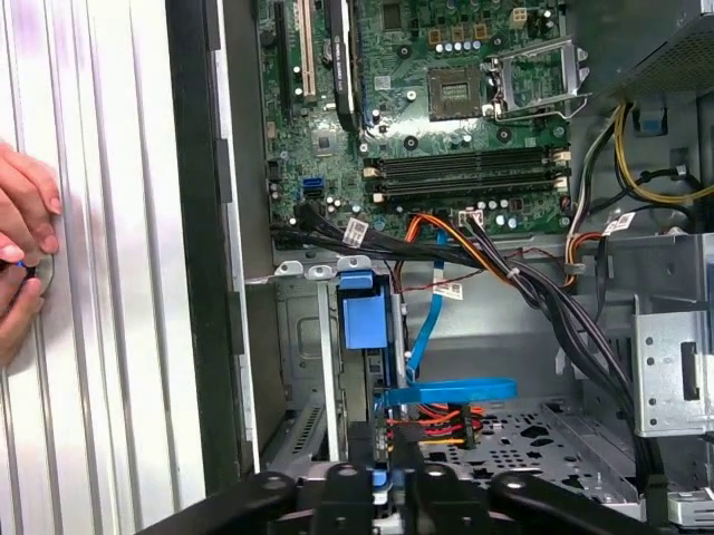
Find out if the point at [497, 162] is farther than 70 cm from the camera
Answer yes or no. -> No.
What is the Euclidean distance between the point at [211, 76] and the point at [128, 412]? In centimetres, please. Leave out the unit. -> 32.8
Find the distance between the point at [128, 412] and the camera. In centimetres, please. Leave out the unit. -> 40.9
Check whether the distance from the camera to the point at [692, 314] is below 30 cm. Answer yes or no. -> Yes.
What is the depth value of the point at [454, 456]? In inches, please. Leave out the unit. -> 11.8
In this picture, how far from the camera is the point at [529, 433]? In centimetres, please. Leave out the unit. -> 33.1
